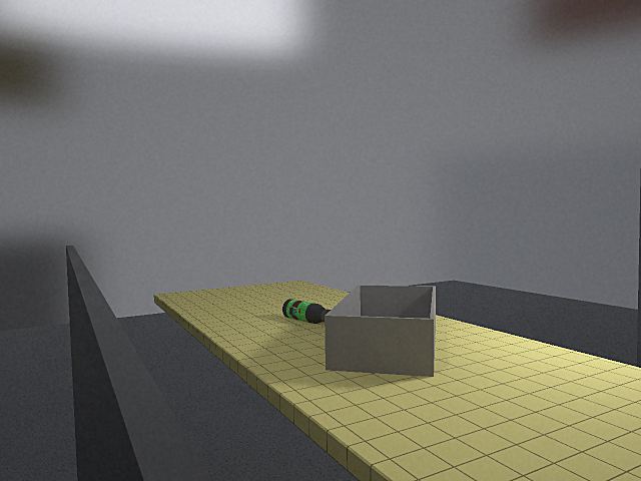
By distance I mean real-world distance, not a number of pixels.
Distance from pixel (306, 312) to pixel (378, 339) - 36.6 cm
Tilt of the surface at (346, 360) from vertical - 0 degrees
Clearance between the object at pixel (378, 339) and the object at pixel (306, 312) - 5.2 cm
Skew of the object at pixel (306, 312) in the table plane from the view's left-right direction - 46 degrees
